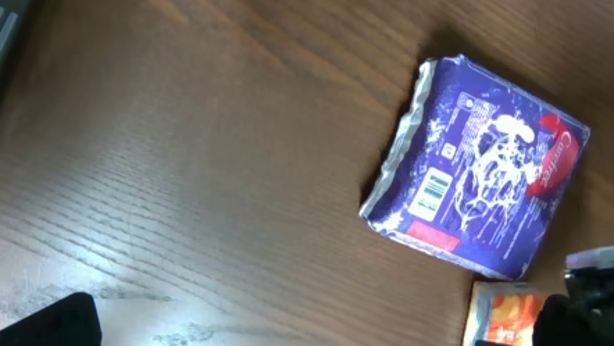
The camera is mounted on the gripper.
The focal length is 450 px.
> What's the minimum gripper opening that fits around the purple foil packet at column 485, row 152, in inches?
The estimated width of the purple foil packet at column 485, row 152 is 4.8 inches.
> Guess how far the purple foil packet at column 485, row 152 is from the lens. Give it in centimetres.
Relative to the camera, the purple foil packet at column 485, row 152 sits at a depth of 30.0 centimetres.
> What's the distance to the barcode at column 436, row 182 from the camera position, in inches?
The estimated depth of the barcode at column 436, row 182 from the camera is 11.6 inches.
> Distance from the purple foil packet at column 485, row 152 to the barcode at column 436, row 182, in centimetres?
The straight-line distance between the barcode at column 436, row 182 and the purple foil packet at column 485, row 152 is 3.9 centimetres.
